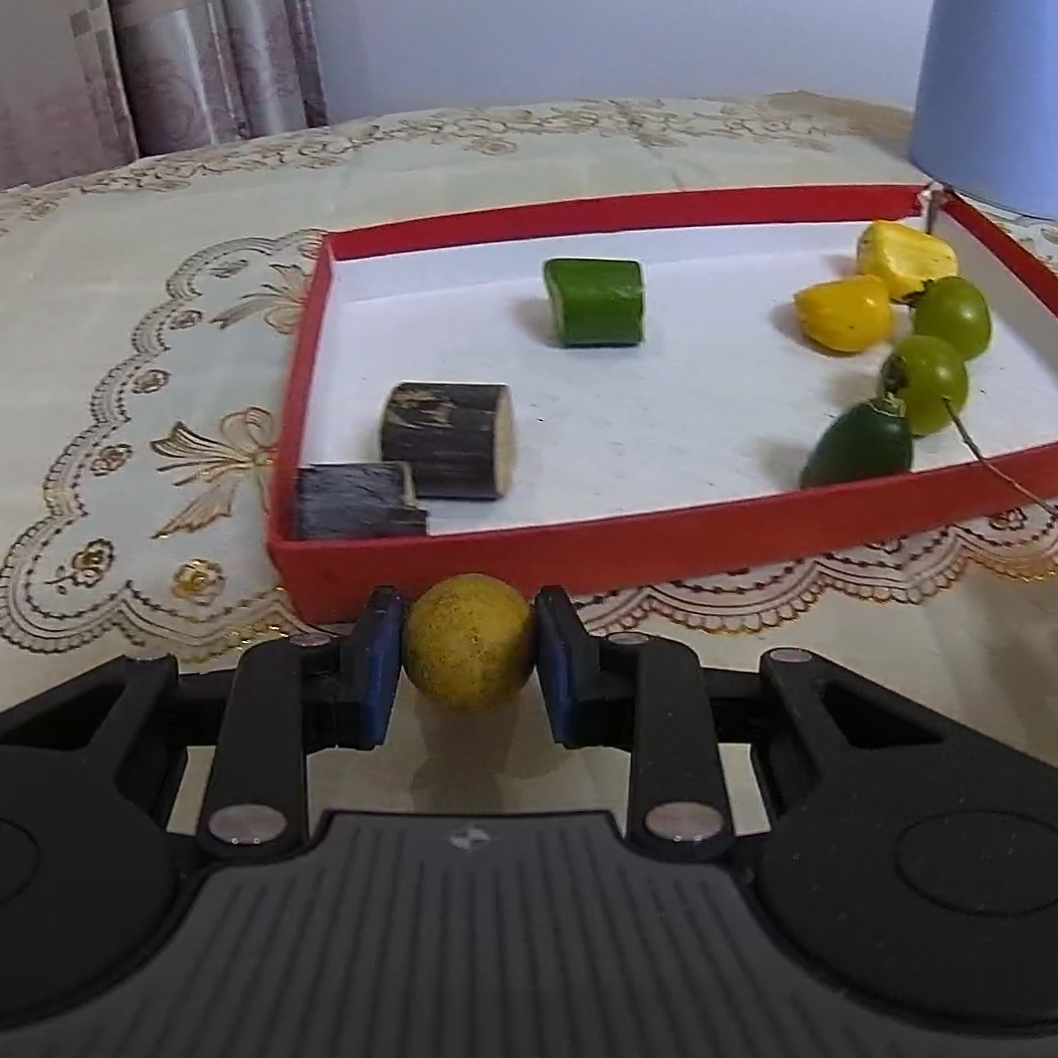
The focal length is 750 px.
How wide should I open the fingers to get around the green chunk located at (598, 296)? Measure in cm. approx. 3.4 centimeters
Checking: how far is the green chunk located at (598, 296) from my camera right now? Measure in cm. approx. 26.8 centimeters
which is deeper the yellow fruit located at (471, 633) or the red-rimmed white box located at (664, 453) the red-rimmed white box
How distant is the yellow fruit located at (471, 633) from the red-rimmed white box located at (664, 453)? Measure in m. approx. 0.128 meters
